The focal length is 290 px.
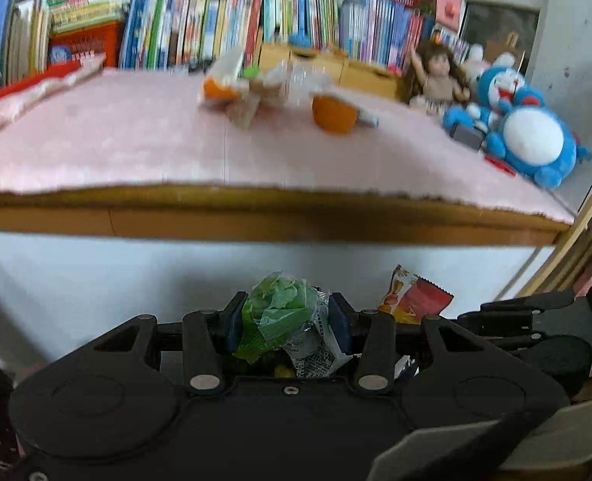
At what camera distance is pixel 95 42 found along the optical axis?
453 millimetres

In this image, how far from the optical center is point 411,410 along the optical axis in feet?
0.16

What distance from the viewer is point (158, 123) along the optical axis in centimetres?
25.3

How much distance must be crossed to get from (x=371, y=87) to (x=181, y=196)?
0.76m

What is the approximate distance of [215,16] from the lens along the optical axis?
568mm

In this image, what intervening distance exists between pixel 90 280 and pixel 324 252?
285 millimetres

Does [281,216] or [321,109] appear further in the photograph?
[321,109]

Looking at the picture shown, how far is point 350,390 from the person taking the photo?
59 millimetres

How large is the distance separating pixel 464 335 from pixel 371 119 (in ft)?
1.24

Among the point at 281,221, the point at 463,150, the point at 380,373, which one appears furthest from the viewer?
the point at 463,150

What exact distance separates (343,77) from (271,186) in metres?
0.69

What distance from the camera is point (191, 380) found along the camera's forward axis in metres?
0.06

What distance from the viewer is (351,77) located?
722 mm

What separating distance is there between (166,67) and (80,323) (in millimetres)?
649

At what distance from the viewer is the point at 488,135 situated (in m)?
0.50

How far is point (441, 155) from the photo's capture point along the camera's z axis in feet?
1.19

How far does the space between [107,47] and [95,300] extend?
62.1 cm

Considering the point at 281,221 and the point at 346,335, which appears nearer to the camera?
the point at 346,335

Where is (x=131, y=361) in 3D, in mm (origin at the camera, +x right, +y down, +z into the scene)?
(-42, 32, 61)

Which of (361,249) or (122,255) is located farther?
(361,249)

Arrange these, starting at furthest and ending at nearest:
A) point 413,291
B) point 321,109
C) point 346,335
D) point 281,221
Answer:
point 321,109 > point 281,221 > point 413,291 > point 346,335

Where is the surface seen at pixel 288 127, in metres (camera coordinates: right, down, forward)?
(-0.009, -0.127, 0.305)

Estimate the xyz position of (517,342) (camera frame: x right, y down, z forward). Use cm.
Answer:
(13.0, 6.1, 12.3)
